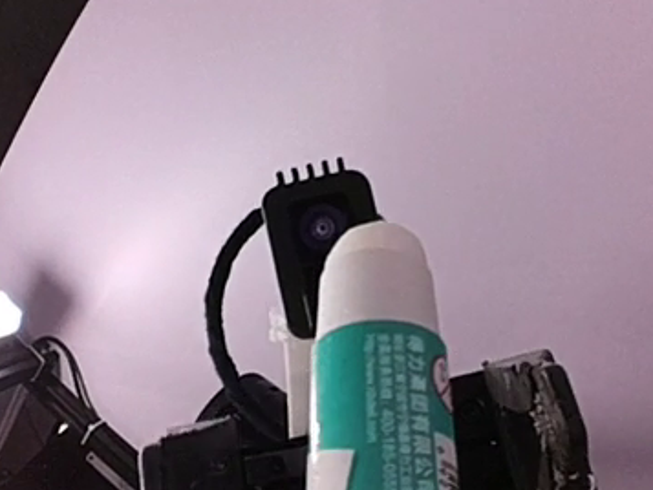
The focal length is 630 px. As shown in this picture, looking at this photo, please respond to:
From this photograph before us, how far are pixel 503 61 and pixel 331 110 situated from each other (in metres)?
0.181

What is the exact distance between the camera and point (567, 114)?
0.572 metres

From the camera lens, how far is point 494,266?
0.604m

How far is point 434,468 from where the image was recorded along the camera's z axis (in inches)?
3.35

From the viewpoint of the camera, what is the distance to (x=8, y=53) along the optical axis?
2885mm

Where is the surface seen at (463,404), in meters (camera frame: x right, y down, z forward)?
(0.039, 0.047, 0.175)

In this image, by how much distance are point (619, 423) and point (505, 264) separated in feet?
0.686

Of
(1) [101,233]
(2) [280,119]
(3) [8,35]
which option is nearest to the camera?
(2) [280,119]

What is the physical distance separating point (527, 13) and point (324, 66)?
21.4 cm

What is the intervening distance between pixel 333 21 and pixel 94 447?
57.3 cm

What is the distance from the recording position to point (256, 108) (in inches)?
25.66

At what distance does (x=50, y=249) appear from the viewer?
2.419 ft

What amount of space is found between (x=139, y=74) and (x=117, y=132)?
0.072m

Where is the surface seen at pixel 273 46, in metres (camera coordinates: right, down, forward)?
(-0.058, -0.209, 0.641)

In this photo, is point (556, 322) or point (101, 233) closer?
point (556, 322)

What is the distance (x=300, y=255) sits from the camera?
20.2cm

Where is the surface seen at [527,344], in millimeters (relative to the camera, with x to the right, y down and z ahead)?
(201, 101, 602)

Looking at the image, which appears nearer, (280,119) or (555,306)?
(555,306)

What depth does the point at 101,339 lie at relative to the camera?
2.393ft

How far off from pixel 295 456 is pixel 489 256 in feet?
1.493

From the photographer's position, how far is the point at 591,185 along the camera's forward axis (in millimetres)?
572

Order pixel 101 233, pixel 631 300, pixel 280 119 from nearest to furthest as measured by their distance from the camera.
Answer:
pixel 631 300 < pixel 280 119 < pixel 101 233

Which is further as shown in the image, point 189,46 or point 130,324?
point 130,324
